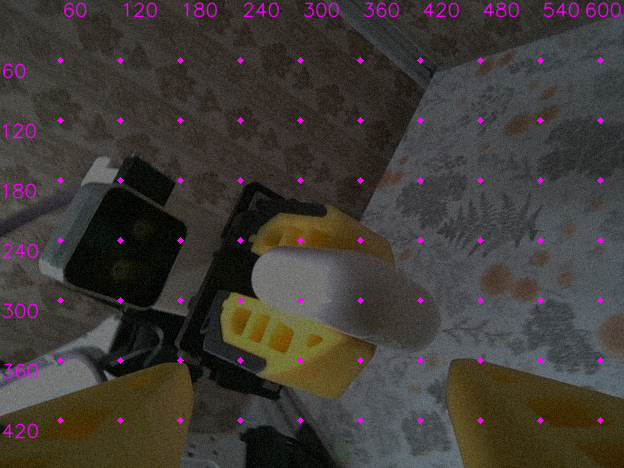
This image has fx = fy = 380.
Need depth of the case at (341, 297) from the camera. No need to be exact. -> Roughly 95 mm.
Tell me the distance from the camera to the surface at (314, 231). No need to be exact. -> Roughly 150 mm.
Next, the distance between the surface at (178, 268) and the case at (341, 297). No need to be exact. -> Roughly 112 mm.
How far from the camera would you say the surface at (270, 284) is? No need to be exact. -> Roughly 113 mm.
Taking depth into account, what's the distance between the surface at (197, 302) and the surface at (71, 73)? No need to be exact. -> Roughly 633 mm.
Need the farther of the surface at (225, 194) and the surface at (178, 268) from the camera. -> The surface at (225, 194).
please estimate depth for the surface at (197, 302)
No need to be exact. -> Roughly 174 mm.
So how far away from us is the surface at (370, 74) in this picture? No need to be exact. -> Roughly 828 mm.
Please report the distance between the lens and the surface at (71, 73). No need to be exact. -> Roughly 617 mm.
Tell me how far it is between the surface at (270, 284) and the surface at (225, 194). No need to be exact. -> Roughly 662 mm.
